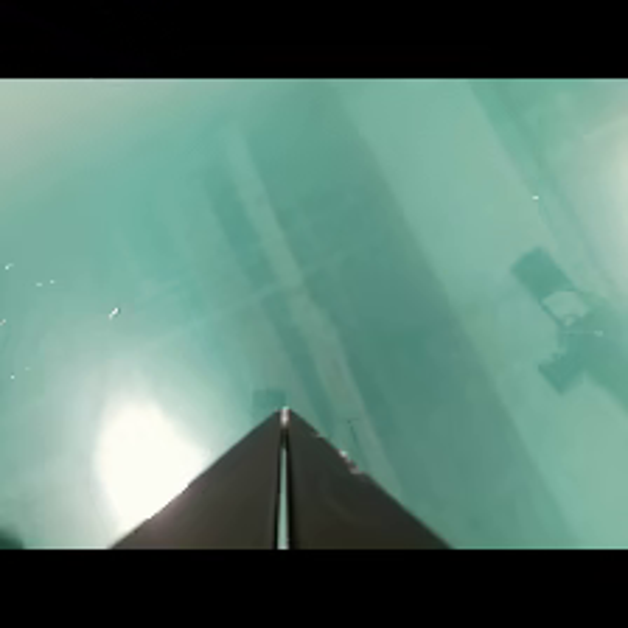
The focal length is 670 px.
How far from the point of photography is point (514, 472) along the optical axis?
39.1 centimetres

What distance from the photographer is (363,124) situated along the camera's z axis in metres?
0.446

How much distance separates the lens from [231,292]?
0.439 metres

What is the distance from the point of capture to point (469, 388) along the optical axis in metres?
0.401

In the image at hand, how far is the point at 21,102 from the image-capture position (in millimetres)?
474

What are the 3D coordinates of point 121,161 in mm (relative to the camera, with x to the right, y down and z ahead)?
(-118, -113, 465)

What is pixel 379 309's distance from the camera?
0.417m

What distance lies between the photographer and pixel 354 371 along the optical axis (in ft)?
1.356

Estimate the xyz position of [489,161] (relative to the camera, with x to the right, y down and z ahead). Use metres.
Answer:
(0.124, -0.104, 0.426)

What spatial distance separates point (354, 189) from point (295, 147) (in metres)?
0.052

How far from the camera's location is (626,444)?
1.267 ft

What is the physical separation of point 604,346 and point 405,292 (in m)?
0.121

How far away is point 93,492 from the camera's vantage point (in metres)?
0.421

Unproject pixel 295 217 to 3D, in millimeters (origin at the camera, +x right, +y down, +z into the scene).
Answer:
(2, -70, 440)

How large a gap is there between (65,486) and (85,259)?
0.489 feet

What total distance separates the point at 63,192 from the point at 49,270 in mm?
56

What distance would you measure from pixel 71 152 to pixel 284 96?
152mm

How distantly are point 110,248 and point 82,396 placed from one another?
0.101 m
